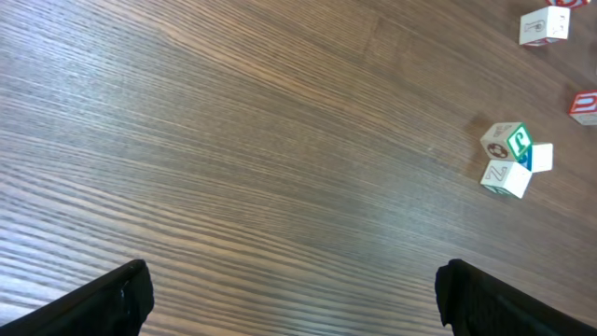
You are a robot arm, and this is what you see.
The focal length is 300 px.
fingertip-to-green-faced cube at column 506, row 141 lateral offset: right: 20.9 cm
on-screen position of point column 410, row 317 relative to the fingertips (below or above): below
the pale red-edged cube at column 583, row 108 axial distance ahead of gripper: 28.1 cm
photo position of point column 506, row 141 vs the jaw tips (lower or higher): higher
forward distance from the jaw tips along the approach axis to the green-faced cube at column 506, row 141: 21.2 cm
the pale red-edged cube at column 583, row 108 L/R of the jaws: right
